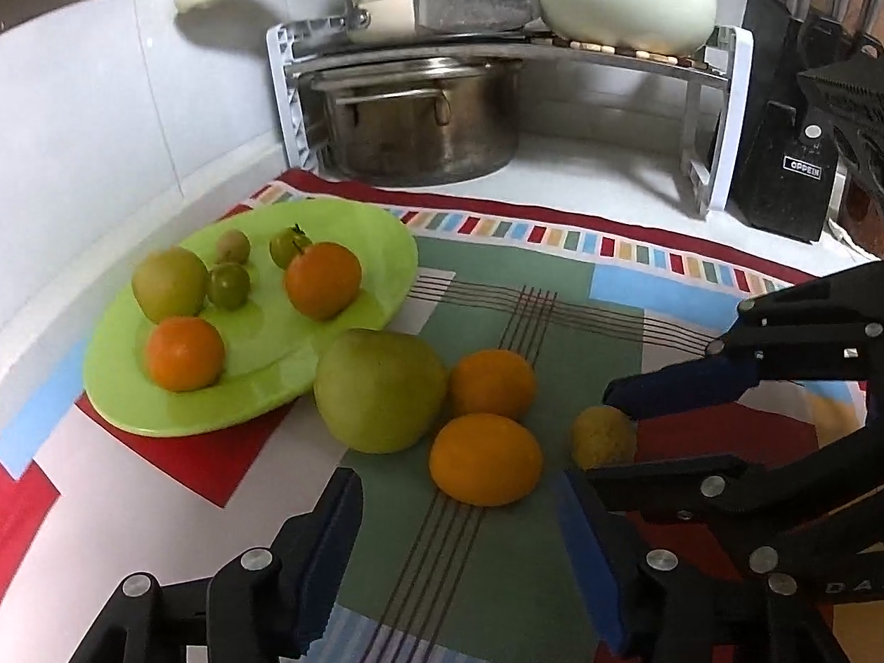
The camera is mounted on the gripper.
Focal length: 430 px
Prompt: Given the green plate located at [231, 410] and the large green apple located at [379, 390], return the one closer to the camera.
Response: large green apple

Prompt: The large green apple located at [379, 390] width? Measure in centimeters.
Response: 5

